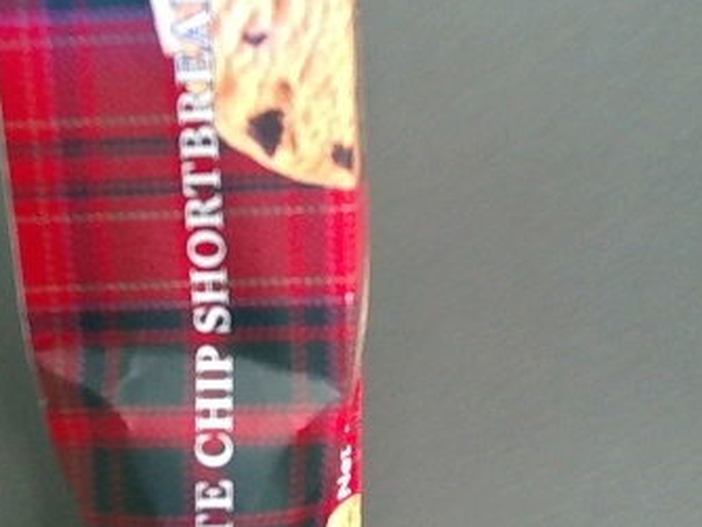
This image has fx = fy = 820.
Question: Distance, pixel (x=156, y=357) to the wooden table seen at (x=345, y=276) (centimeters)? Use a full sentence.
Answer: This photo doesn't show any wooden table.

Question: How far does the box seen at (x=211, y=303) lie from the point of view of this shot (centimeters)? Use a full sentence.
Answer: Relative to the camera, the box seen at (x=211, y=303) sits at a depth of 8.7 cm.

